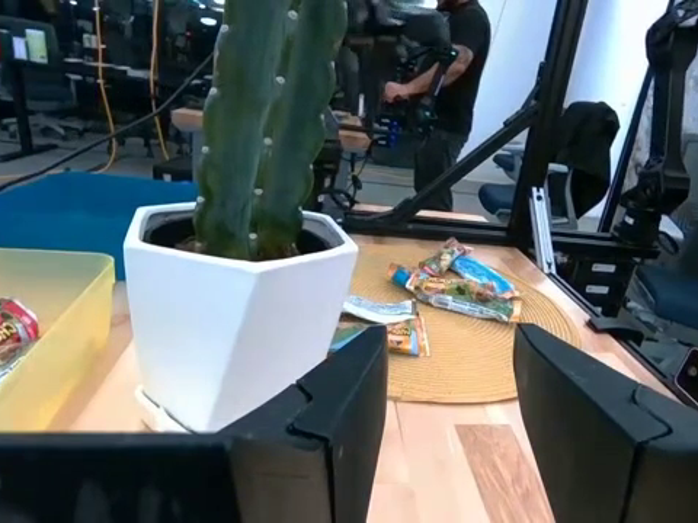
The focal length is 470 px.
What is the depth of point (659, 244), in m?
0.939
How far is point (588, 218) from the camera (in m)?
2.738
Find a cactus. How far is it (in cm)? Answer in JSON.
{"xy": [281, 35], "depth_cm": 24.4}
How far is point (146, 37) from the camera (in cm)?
346.0
